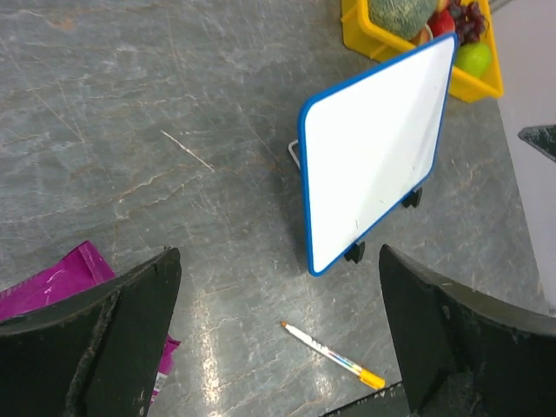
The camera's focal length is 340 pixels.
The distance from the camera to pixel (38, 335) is 6 centimetres.
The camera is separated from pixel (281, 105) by 45 centimetres.
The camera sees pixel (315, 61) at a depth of 50 centimetres.
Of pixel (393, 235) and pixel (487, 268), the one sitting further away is pixel (487, 268).
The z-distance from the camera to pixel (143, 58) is 37 centimetres.
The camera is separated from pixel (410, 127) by 43 centimetres.
